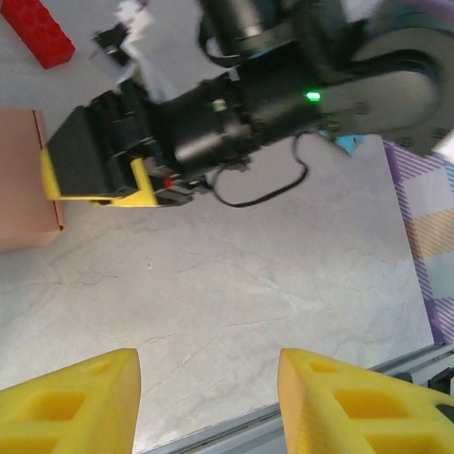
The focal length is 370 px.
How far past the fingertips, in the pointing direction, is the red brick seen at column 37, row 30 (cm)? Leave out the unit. 31.4
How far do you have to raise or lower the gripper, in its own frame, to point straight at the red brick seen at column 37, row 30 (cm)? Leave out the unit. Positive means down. -8.7
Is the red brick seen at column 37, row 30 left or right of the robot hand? left
